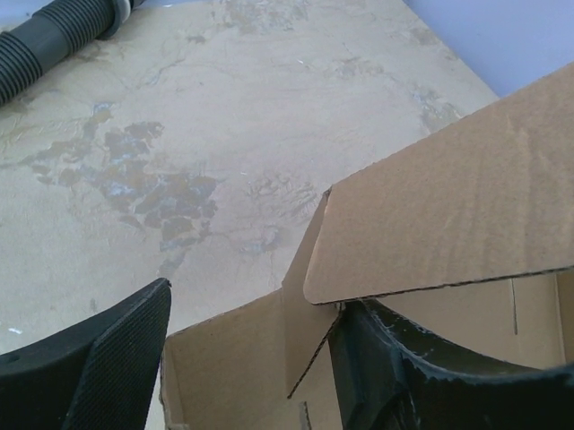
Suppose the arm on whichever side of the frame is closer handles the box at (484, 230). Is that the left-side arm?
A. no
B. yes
A
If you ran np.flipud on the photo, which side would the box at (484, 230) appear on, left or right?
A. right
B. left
A
